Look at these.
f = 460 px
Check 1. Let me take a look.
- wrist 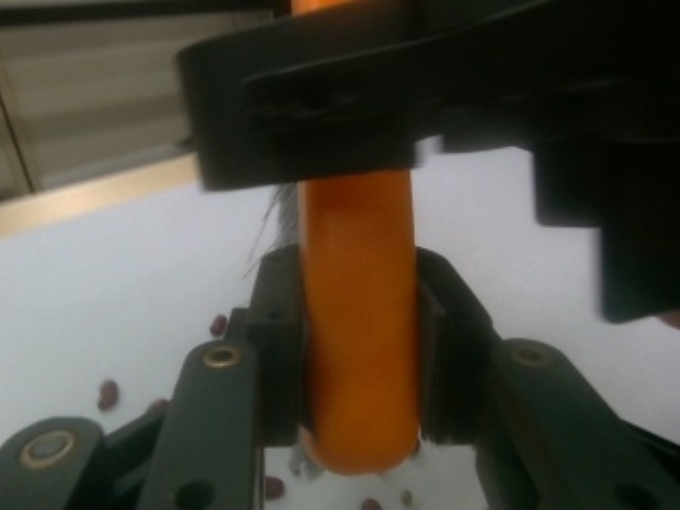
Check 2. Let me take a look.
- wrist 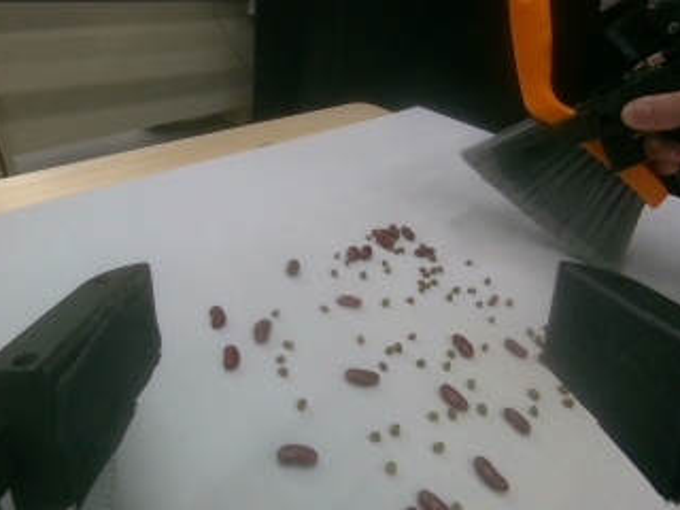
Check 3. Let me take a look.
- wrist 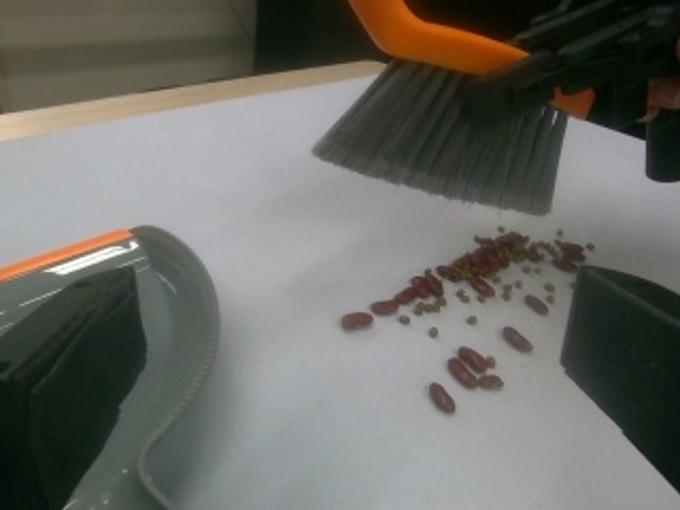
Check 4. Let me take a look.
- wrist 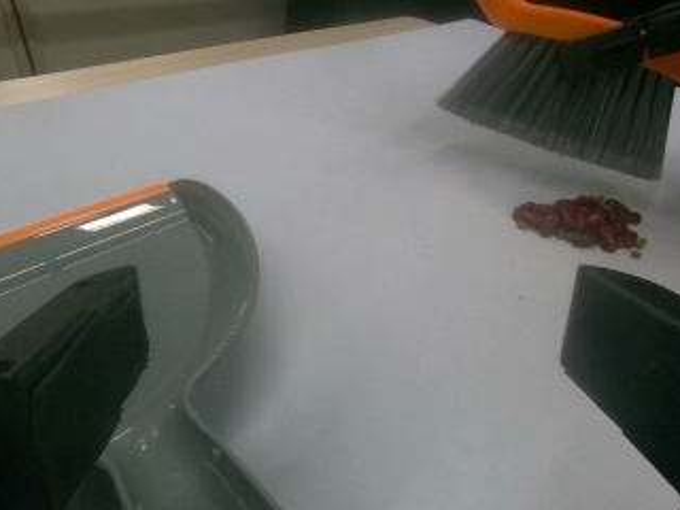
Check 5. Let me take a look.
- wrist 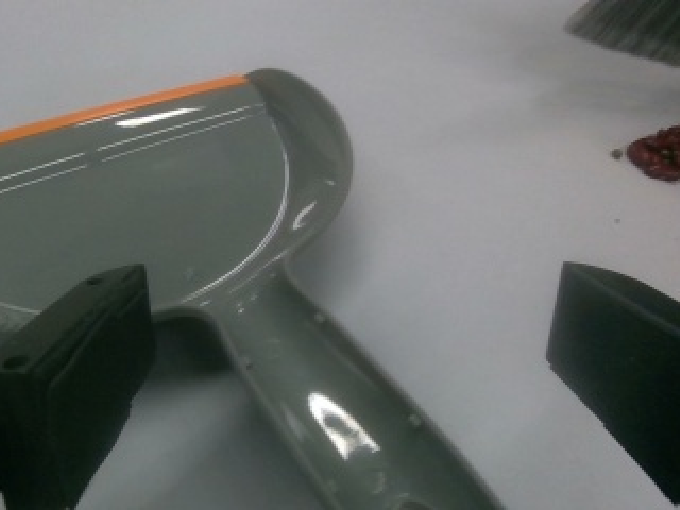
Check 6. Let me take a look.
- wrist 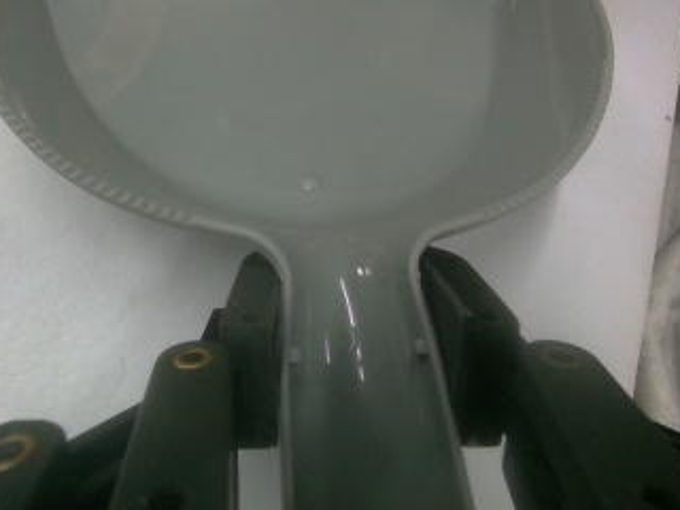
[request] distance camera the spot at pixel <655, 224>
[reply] 166 mm
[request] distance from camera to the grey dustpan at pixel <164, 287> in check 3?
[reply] 226 mm
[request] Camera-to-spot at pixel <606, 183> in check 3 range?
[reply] 439 mm
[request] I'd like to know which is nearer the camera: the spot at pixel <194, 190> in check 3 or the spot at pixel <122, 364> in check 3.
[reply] the spot at pixel <122, 364> in check 3
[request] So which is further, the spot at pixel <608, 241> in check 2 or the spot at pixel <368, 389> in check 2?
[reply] the spot at pixel <608, 241> in check 2
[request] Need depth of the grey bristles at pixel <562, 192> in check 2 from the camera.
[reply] 362 mm
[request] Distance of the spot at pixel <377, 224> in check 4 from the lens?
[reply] 269 mm
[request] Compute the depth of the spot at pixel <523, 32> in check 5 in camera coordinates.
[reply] 358 mm
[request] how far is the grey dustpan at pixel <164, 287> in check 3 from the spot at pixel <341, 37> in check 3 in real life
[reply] 1318 mm
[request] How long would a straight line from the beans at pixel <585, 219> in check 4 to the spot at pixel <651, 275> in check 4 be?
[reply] 46 mm
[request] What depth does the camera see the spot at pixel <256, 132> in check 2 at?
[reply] 560 mm
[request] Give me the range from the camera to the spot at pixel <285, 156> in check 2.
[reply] 469 mm
